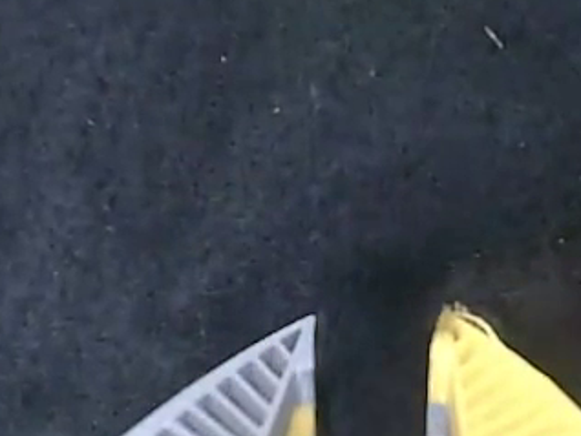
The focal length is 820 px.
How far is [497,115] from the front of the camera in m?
0.138

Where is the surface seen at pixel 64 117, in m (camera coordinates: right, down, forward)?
(-0.039, -0.017, 0.149)

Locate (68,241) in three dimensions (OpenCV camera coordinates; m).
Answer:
(-0.039, 0.004, 0.152)

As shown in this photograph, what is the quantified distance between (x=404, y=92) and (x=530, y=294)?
4.2 cm

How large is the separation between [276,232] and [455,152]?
1.35 inches

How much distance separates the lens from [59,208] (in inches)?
5.96

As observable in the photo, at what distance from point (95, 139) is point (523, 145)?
0.074 meters

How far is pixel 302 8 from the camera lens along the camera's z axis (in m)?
0.141

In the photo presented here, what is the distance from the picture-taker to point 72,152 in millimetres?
150

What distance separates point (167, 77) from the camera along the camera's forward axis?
0.146m

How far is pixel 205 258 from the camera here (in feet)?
0.487

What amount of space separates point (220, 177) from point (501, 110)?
0.050m

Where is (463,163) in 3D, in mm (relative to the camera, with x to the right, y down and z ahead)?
(30, -9, 140)

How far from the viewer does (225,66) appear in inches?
5.67

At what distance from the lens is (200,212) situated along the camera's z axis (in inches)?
5.81

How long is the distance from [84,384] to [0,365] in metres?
0.016

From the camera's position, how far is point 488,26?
13.7 cm
